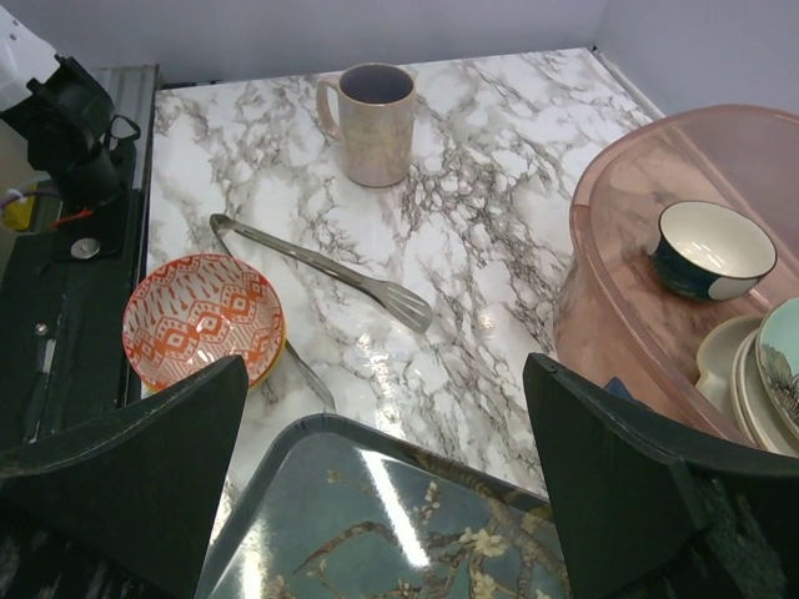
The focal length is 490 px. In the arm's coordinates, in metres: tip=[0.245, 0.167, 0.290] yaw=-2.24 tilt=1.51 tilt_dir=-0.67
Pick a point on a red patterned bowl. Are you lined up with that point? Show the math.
Red patterned bowl: pixel (206, 306)
Going straight down, the gripper lands at: (372, 544)
Offset right in the picture ~ -0.150 m
Offset up in the picture ~ 0.176 m
Picture right, in the arm's axes = (cos(yaw), sin(yaw)) = (cos(-2.24), sin(-2.24)) = (-0.620, -0.784)
Picture up, in the arm's axes = (-sin(yaw), cos(yaw)) = (0.784, -0.620)
Move = offset right * picture right + offset up * picture up = -0.150 * (-0.620, -0.784) + 0.176 * (0.784, -0.620) = (0.231, 0.008) m
New position = tip + move = (0.245, 0.167) + (0.231, 0.008) = (0.476, 0.175) m
Length of the move = sqrt(0.231**2 + 0.008**2) = 0.231 m
Lined up (within 0.02 m)? 0.231 >= 0.02, so no
